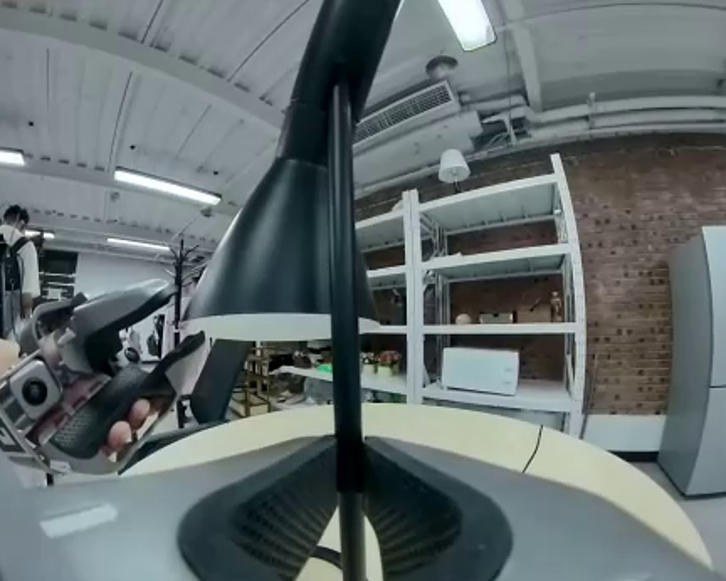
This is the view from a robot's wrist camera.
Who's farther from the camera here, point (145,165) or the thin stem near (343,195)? point (145,165)
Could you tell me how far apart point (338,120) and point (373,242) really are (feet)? 7.6
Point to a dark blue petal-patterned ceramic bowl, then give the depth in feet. not in the image
